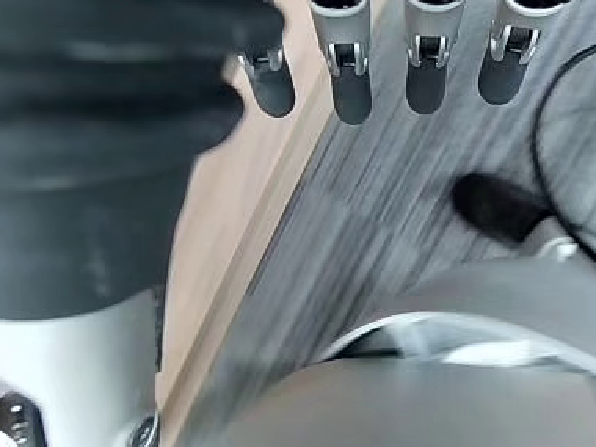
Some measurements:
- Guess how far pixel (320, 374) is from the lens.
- Pixel (320, 374) sits about 155 millimeters away.
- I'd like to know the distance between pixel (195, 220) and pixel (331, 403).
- About 526 millimeters apart.
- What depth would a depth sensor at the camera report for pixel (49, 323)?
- The camera is 63 millimeters from pixel (49, 323).
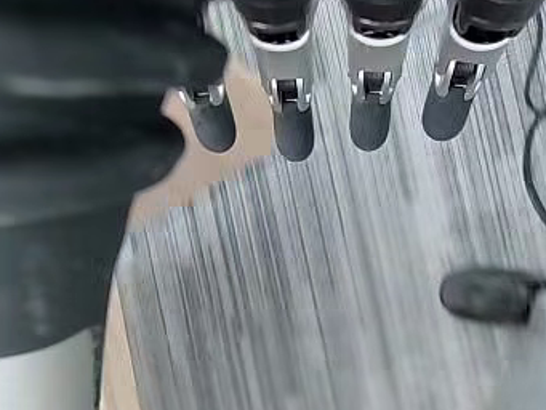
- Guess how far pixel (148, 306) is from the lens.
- Pixel (148, 306) sits about 787 millimeters away.
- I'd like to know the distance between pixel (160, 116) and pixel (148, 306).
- About 763 millimeters apart.
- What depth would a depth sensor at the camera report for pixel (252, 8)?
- The camera is 98 millimeters from pixel (252, 8).
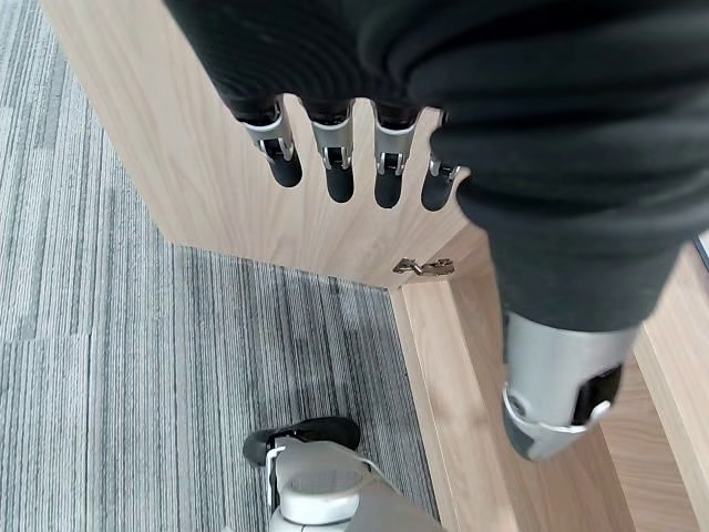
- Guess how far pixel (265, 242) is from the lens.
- Pixel (265, 242) sits about 540 millimeters away.
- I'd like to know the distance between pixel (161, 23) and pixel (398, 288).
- About 493 millimeters apart.
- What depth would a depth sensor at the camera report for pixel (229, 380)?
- The camera is 572 millimeters from pixel (229, 380).
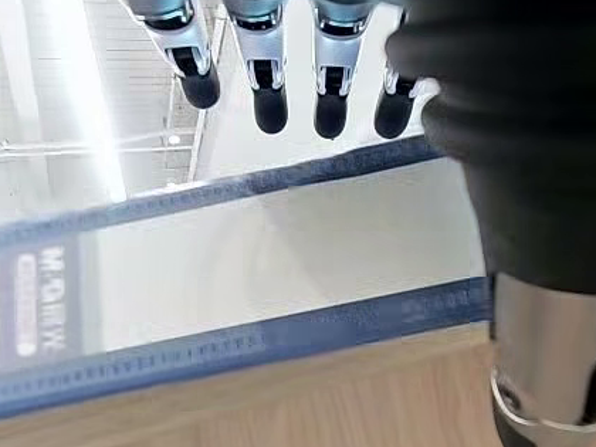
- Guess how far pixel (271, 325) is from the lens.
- Pixel (271, 325) sits about 117 millimeters away.
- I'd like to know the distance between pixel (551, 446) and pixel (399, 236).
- About 59 millimeters apart.
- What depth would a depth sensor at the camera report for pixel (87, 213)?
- The camera is 124 millimeters from pixel (87, 213).
